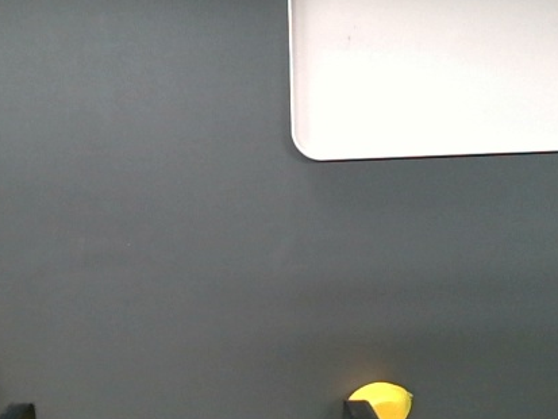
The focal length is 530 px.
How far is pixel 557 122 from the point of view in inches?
25.01

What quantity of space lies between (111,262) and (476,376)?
0.465m

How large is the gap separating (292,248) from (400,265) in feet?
0.427

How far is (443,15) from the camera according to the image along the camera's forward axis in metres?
0.612

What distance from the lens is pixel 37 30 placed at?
0.573 meters

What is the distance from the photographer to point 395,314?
64.3 cm

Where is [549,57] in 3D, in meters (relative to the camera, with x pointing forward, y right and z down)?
(0.625, 0.299, -0.168)

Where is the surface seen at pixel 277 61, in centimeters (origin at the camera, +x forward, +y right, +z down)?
(60.0, -0.3, -16.6)

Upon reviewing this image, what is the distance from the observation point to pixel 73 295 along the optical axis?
0.610m

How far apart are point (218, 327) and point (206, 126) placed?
24.1 cm

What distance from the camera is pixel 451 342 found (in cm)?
65.1

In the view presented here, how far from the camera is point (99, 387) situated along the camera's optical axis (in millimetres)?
626

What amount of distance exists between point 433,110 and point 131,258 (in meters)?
0.390

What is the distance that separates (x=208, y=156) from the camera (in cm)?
60.6

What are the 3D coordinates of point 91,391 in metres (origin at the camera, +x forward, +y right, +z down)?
(0.626, -0.235, 0.228)

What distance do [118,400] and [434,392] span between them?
1.290ft

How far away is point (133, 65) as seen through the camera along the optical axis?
587 millimetres

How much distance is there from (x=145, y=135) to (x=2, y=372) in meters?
0.347
